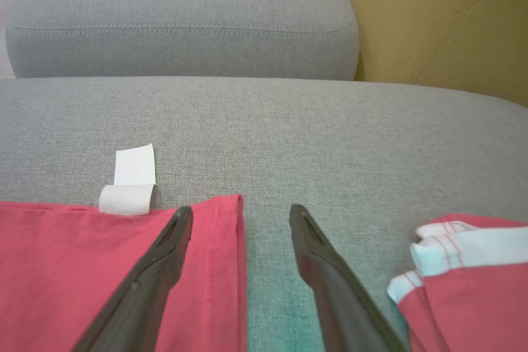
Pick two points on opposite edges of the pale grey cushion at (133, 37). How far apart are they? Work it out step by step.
Real span ~ 51.4 cm
Opposite edges: (6, 37), (358, 37)
Apparent span = 358 - 6 = 352 px
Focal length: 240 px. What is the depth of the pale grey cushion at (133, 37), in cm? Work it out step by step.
Distance = focal length * real span / apparent span = 240 * 51.4 / 352 = 35.0 cm
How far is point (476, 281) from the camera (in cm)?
10.1
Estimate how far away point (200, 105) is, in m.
0.203
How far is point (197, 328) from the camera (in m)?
0.111
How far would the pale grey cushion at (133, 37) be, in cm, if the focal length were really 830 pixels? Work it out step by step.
Distance = focal length * real span / apparent span = 830 * 51.4 / 352 = 121.2 cm
